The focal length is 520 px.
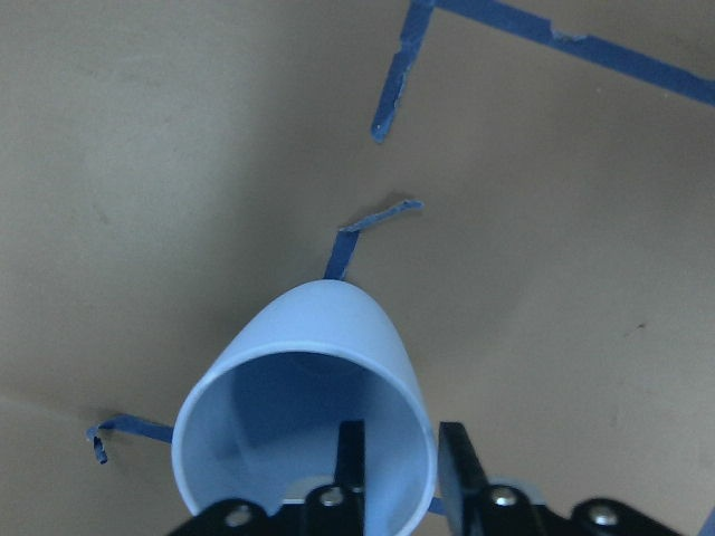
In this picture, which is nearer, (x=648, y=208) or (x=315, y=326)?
(x=315, y=326)

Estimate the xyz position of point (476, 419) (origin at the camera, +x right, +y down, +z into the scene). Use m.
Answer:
(0.060, 0.080, 0.271)

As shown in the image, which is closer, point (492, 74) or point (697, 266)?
point (492, 74)

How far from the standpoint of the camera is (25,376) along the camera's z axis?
10.37 inches

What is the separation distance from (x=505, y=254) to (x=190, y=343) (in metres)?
0.16

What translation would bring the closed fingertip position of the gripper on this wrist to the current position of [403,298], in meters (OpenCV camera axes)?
(0.008, -0.043, 0.092)

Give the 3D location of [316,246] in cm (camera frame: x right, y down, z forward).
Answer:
(-2.2, -1.0, 24.5)

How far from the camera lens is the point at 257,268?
0.814ft

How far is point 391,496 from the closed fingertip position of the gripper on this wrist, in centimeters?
2.8

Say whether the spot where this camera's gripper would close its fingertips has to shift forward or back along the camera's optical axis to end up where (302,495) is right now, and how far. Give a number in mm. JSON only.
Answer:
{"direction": "back", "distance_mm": 31}

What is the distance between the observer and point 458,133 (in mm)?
231

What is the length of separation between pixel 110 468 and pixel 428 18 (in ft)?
0.91

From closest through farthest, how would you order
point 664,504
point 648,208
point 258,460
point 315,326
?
point 315,326 → point 258,460 → point 648,208 → point 664,504

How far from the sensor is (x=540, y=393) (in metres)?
0.27

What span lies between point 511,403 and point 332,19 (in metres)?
0.20

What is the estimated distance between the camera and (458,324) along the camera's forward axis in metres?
0.26

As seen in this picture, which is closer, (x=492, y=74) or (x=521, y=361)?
(x=492, y=74)

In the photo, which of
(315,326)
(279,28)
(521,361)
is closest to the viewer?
(315,326)

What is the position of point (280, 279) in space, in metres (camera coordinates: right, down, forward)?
(-0.039, 0.006, 0.250)

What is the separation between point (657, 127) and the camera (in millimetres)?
231

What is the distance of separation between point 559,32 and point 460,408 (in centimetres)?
18.3

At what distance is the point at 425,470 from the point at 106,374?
0.596 ft

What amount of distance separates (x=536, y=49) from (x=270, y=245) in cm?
14.6

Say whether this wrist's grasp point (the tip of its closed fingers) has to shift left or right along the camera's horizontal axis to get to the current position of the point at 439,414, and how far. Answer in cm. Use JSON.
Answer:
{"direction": "right", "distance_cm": 2.8}

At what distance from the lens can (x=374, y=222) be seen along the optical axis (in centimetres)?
24.2

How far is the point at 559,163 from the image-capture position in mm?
235

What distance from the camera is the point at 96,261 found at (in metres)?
0.25
